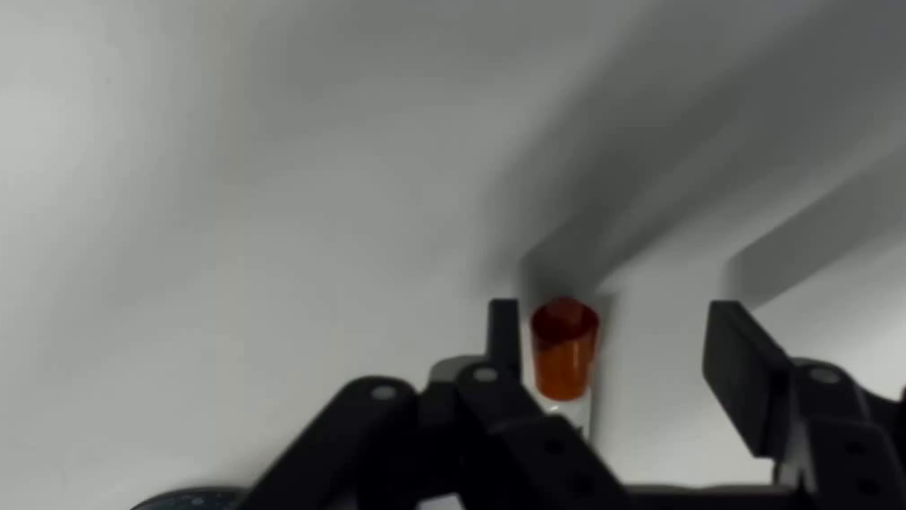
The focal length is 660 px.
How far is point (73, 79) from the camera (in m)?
0.143
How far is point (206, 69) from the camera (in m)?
0.143
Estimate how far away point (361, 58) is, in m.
0.143
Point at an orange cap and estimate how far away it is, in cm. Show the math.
Position in the image: (564, 322)
Endpoints: (564, 297), (564, 400)
Size in pixels = 400 - 297 = 103 px
Physical size ≈ 3.0 cm
Distance from the camera = focal length * physical size / size in pixels = 660 * 3.0 / 103 = 19.2 cm
